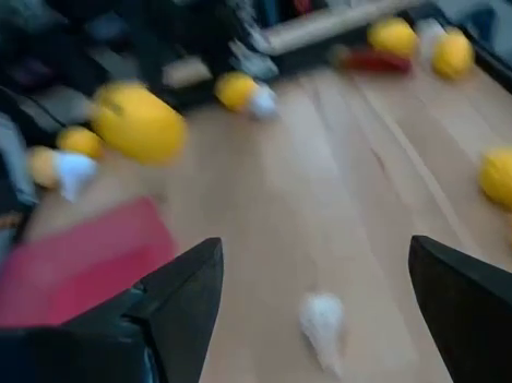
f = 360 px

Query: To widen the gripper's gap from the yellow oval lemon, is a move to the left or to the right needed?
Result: right
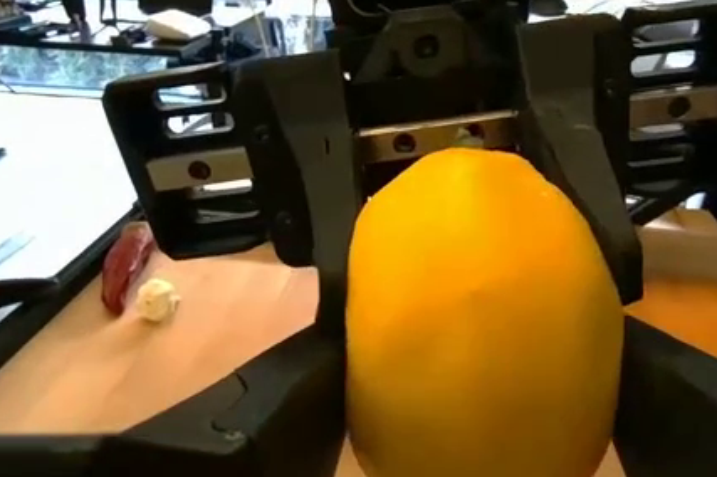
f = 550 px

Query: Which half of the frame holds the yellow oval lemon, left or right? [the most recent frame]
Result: right
